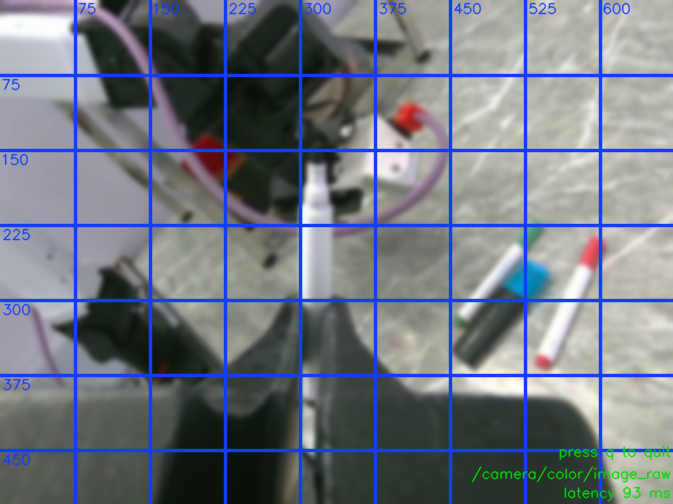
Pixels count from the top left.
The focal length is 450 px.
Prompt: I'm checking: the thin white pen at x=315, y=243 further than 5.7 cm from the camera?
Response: yes

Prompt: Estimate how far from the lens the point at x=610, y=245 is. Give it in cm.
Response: 38.2 cm

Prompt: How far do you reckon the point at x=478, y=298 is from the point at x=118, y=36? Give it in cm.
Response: 34.5 cm

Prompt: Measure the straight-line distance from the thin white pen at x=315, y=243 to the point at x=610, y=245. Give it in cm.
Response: 35.0 cm

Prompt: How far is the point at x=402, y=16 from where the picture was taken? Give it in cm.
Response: 63.2 cm

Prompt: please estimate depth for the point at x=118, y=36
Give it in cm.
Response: 28.3 cm

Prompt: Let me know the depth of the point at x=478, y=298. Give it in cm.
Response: 41.0 cm

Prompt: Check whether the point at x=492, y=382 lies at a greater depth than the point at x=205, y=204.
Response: no

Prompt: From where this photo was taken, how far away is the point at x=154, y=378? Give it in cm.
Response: 58.0 cm

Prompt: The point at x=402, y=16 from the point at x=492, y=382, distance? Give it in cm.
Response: 51.1 cm

